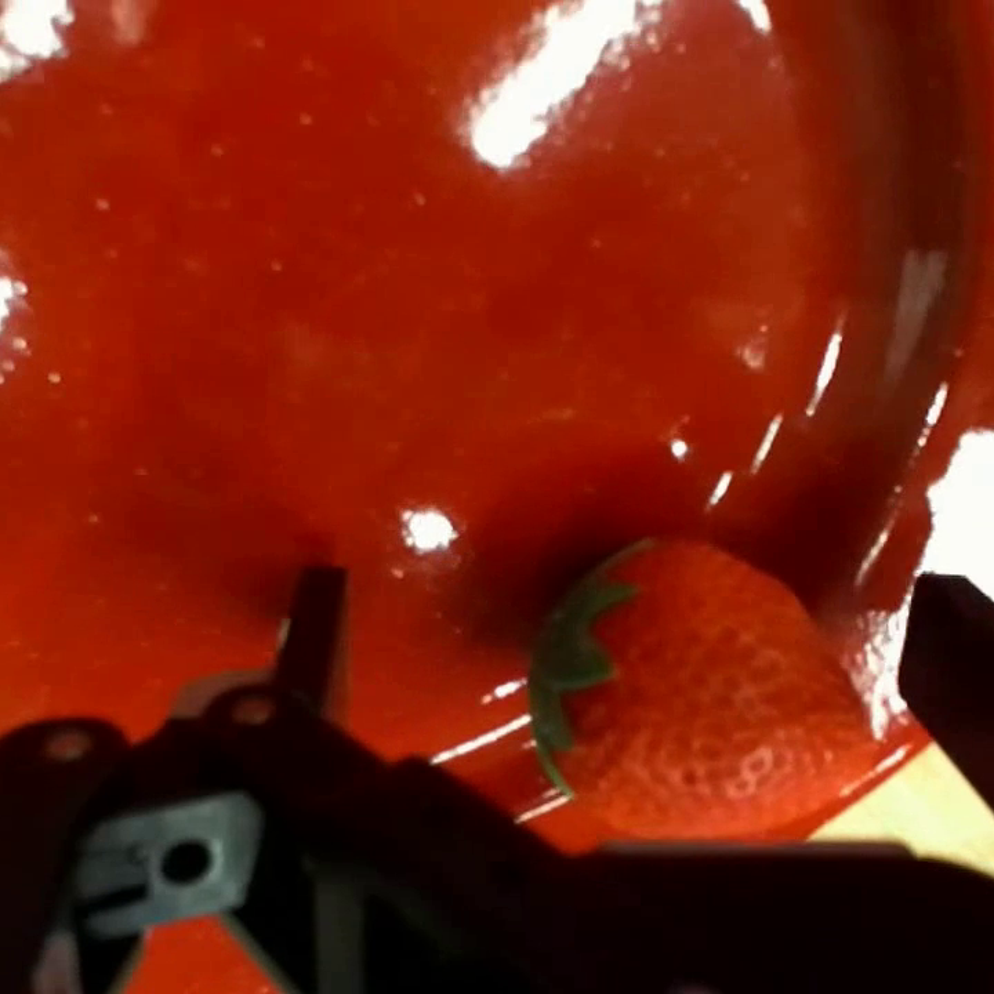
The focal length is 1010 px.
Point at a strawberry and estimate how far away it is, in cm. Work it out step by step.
Location: (702, 733)
Opposite edges: (570, 791), (810, 619)
Span in the image = √((810 - 570)² + (791 - 619)²) = 295 px
Actual span ≈ 4.4 cm
Distance from the camera = focal length × actual span / span in the image = 1010 × 4.4 / 295 = 15.1 cm
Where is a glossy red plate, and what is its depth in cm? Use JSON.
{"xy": [101, 305], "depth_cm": 12.6}
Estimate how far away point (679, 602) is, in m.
0.149
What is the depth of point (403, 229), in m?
0.128
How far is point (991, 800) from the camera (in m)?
0.135
